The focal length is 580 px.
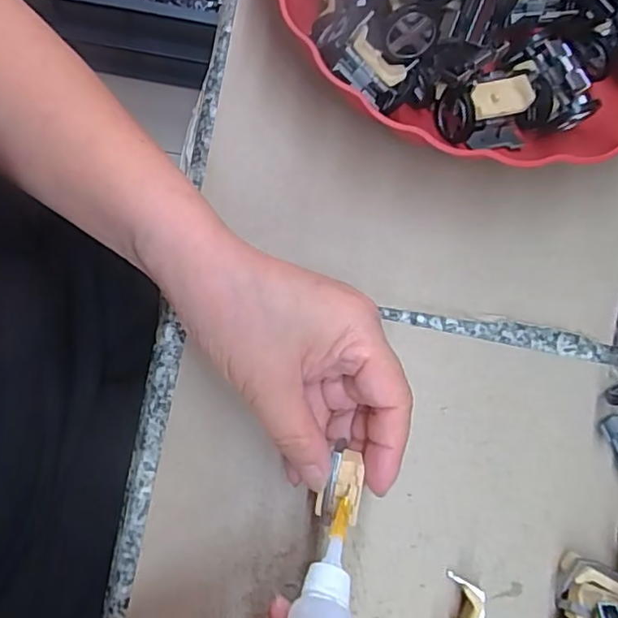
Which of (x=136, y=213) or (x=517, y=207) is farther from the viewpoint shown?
(x=517, y=207)

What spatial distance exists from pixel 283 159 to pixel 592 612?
0.825 ft

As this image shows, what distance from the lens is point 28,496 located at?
31.8 cm

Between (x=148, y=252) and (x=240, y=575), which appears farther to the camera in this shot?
(x=240, y=575)

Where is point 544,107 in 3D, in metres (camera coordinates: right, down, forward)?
(0.118, -0.105, 0.311)

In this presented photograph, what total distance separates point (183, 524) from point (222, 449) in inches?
1.54

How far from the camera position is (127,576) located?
0.271 m

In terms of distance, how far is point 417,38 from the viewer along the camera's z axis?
280 millimetres

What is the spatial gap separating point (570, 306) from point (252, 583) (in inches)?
8.23

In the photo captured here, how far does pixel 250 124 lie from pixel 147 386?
148 mm

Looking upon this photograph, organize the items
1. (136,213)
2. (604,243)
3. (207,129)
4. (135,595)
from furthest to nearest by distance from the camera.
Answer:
(604,243) > (207,129) > (135,595) > (136,213)

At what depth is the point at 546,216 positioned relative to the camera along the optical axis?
0.327 meters

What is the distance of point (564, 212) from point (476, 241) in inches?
2.08

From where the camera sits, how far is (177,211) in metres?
0.241

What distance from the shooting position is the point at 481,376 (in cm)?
30.9

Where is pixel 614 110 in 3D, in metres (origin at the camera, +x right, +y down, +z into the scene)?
(0.159, -0.107, 0.329)

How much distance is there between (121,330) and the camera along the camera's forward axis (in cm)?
39.0

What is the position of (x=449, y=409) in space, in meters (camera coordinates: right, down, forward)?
(0.066, 0.048, 0.305)

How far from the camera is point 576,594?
0.293 meters

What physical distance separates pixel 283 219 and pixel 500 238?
0.114 meters

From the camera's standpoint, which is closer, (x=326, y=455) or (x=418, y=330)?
(x=326, y=455)

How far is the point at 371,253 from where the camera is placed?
12.07 inches

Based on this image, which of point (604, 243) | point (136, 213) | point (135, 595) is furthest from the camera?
point (604, 243)
